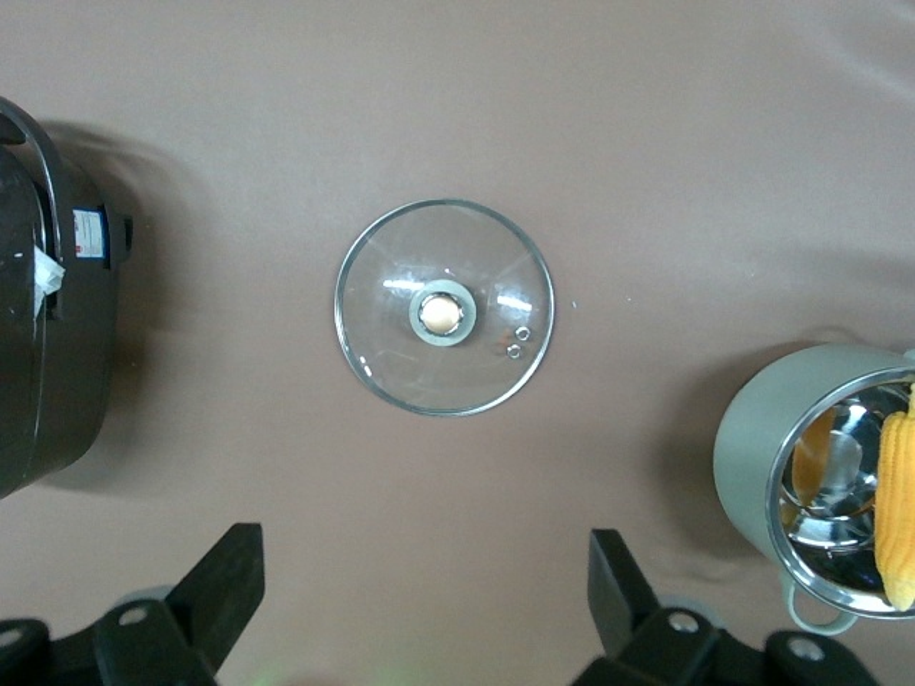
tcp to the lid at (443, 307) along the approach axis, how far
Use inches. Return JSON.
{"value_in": 15.8}
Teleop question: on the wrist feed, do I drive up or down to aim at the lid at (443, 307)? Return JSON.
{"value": "up"}
